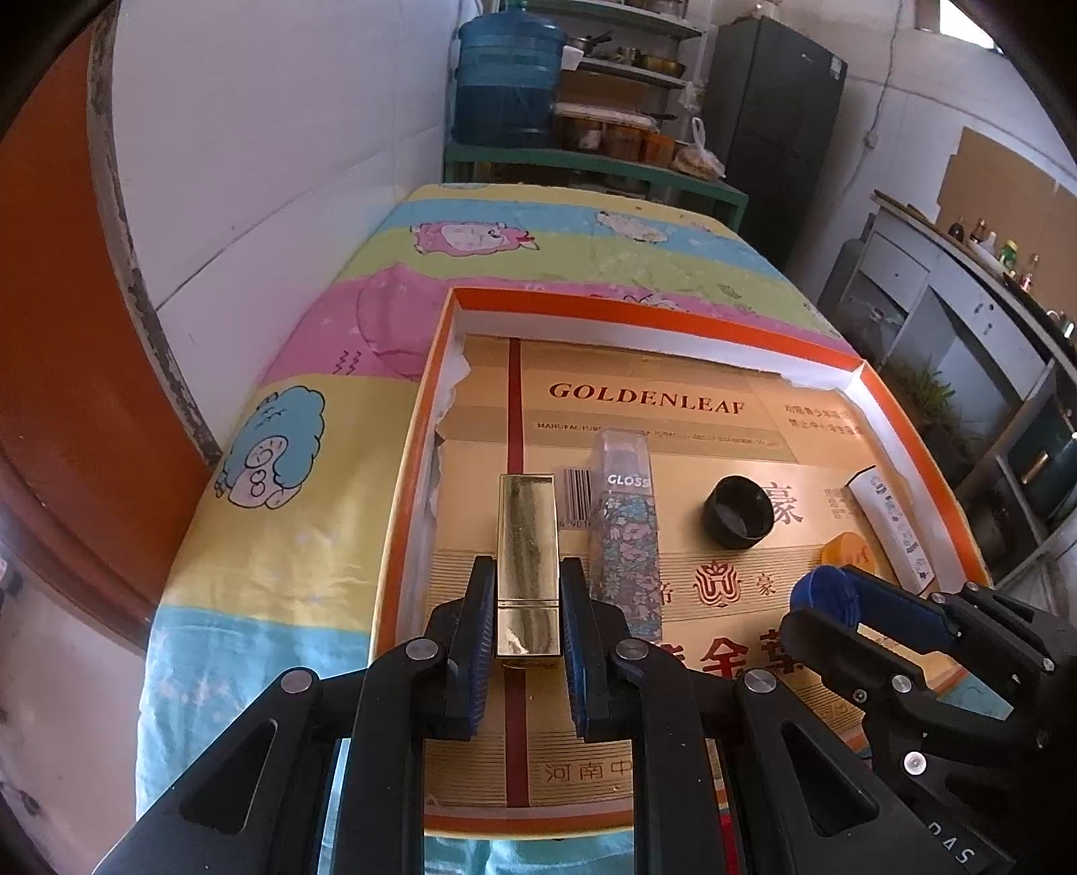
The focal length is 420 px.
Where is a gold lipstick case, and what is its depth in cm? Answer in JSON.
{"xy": [527, 559], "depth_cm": 11.9}
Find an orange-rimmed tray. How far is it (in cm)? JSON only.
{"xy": [431, 377], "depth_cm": 16.4}
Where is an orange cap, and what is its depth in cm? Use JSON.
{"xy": [845, 549], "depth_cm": 14.4}
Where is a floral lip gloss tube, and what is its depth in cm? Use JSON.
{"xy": [627, 539], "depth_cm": 13.0}
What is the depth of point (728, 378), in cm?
23.5
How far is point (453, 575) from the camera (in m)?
0.138
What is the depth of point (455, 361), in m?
0.211
